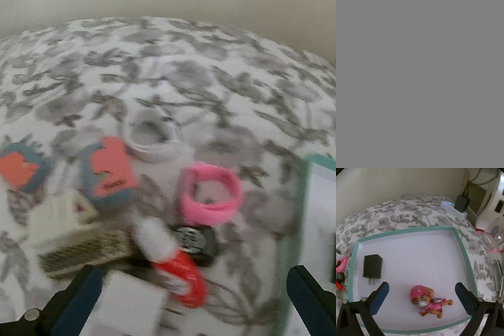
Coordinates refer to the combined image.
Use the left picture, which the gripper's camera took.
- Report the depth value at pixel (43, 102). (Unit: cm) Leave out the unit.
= 27.2
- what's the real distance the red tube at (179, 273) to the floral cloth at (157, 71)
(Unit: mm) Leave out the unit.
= 249
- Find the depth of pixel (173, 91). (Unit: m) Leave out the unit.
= 0.260
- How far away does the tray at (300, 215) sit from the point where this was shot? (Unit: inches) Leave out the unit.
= 6.2
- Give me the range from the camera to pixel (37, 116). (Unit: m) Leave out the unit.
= 0.257
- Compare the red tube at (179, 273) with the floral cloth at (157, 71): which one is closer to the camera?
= red tube
